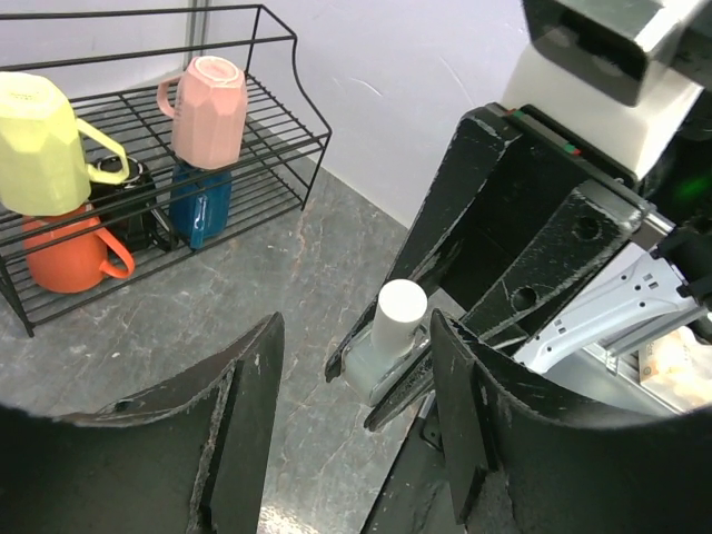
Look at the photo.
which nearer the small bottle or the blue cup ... small bottle
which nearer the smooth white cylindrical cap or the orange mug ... smooth white cylindrical cap
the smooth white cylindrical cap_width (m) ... 0.014
